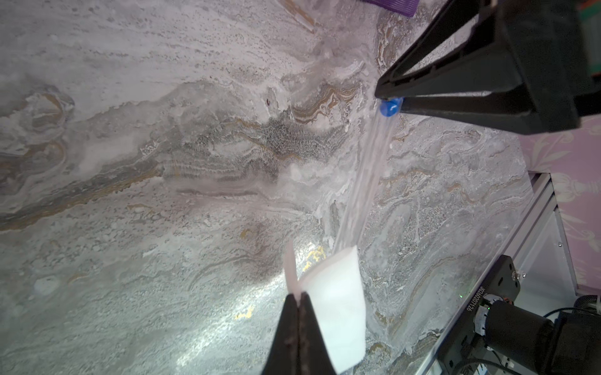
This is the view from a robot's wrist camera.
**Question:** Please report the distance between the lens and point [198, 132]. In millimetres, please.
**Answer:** Roughly 161 millimetres.

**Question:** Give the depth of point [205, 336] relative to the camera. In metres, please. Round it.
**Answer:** Depth: 0.16 metres.

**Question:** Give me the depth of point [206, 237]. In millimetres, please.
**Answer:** Estimated at 164 millimetres.

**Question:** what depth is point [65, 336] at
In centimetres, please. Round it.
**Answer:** It's 13 centimetres away.

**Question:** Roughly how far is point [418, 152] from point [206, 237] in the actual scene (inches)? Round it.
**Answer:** I'd say 10 inches.

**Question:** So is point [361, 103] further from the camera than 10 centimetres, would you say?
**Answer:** yes

